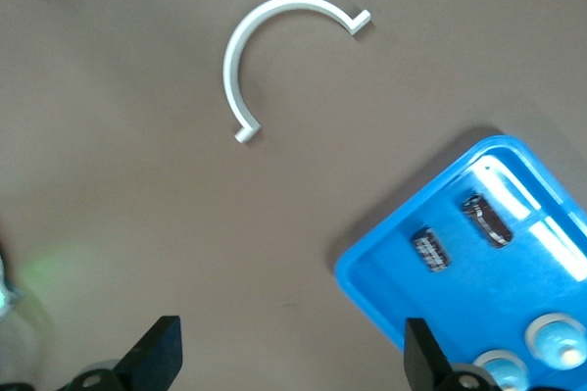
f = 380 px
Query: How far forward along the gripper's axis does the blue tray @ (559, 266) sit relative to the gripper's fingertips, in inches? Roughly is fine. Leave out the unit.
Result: 11
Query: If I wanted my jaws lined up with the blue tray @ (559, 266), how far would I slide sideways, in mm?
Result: right 302
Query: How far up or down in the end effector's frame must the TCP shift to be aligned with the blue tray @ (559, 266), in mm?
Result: down 50
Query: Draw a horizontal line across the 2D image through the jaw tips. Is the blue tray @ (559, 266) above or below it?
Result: above
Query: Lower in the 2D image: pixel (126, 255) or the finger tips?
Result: the finger tips
